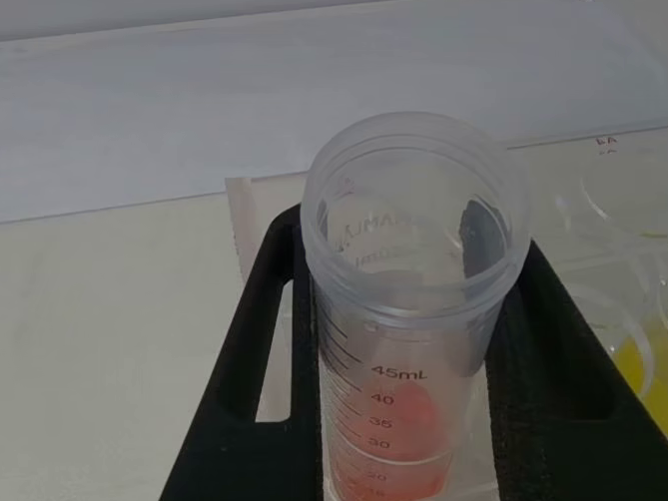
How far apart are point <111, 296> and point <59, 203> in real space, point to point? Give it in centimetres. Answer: 4.9 cm
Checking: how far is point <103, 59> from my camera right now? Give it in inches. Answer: 11.5 in
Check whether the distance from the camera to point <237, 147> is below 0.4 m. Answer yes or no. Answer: yes
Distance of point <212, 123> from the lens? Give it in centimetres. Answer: 26.9 cm
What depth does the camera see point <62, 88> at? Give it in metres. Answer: 0.279 m
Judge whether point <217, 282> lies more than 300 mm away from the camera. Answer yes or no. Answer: no
